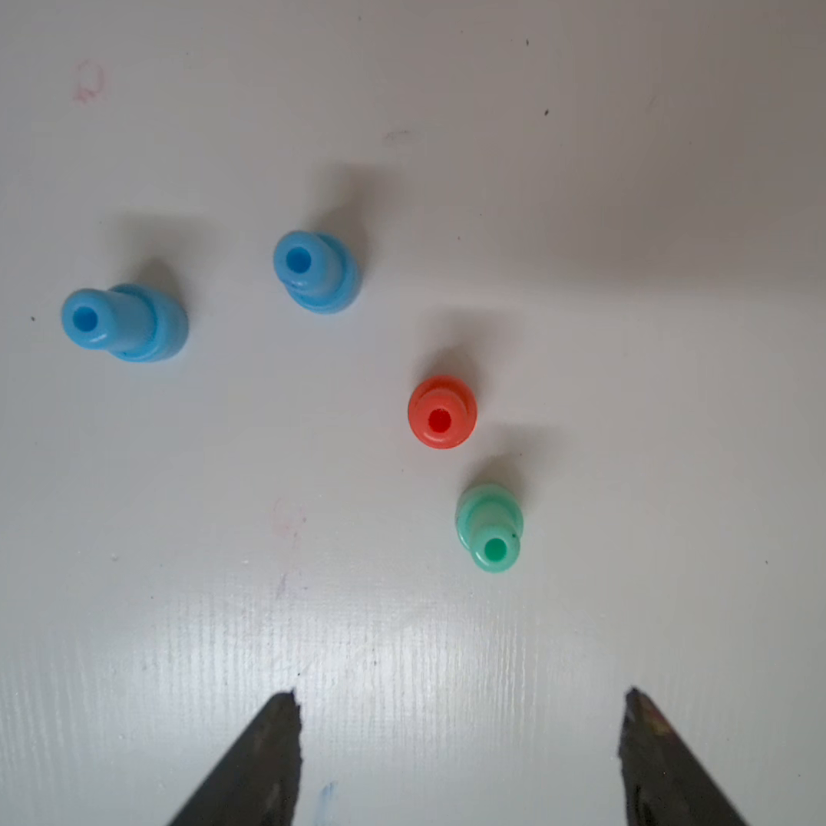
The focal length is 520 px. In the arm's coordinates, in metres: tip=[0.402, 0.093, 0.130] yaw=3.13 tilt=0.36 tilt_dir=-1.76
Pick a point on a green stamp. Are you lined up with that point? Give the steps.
Green stamp: pixel (489, 533)
Spot straight below the gripper: (445, 534)
Offset right in the picture ≈ 0.014 m
Offset up in the picture ≈ 0.011 m
Picture right, in the arm's axes = (cos(yaw), sin(yaw)) = (cos(3.13), sin(3.13)) = (-1.000, 0.012)
Picture up, in the arm's axes = (-sin(yaw), cos(yaw)) = (-0.012, -1.000)
Move = offset right × picture right + offset up × picture up = 0.014 × (-1.000, 0.012) + 0.011 × (-0.012, -1.000) = (-0.014, -0.011) m
Target = tip + move = (0.402, 0.093) + (-0.014, -0.011) = (0.388, 0.082) m
Length of the move = √((-0.014)² + (-0.011)²) = 0.018 m
Lined up (within 0.02 m)? 0.018 < 0.02, so yes
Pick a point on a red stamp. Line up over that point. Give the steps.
Red stamp: pixel (443, 414)
Spot straight below the gripper: (445, 534)
Offset right in the picture ≈ -0.002 m
Offset up in the picture ≈ 0.049 m
Picture right, in the arm's axes = (cos(yaw), sin(yaw)) = (cos(3.13), sin(3.13)) = (-1.000, 0.012)
Picture up, in the arm's axes = (-sin(yaw), cos(yaw)) = (-0.012, -1.000)
Move = offset right × picture right + offset up × picture up = -0.002 × (-1.000, 0.012) + 0.049 × (-0.012, -1.000) = (0.001, -0.049) m
Target = tip + move = (0.402, 0.093) + (0.001, -0.049) = (0.403, 0.044) m
Length of the move = √(0.001² + (-0.049)²) = 0.049 m
Lined up already (within 0.02 m)? 0.049 ≥ 0.02, so no
